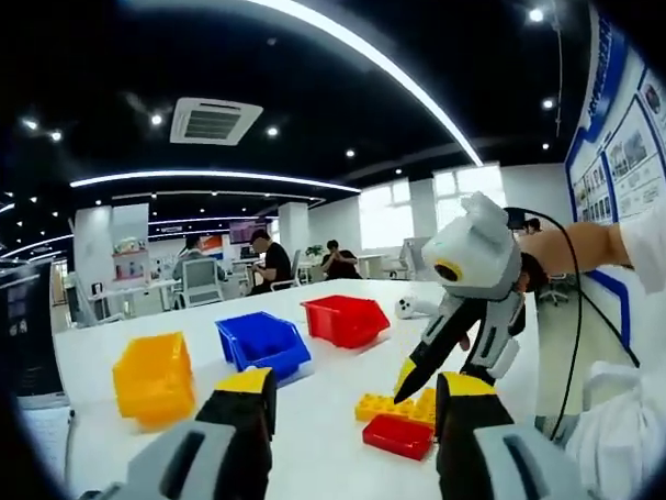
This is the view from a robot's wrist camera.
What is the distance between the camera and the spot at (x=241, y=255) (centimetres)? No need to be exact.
around 345 cm

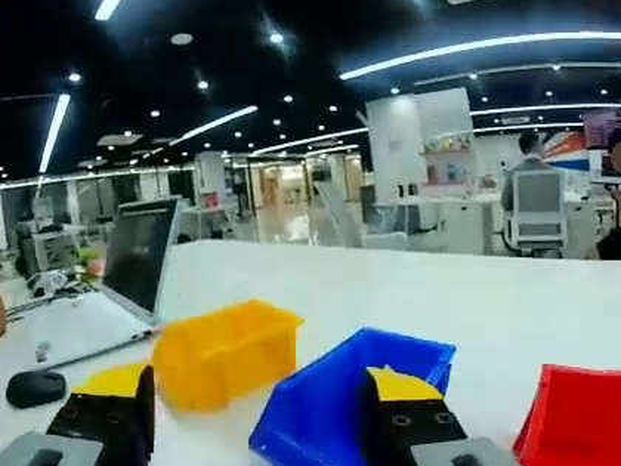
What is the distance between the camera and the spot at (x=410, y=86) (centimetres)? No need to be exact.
around 460 cm

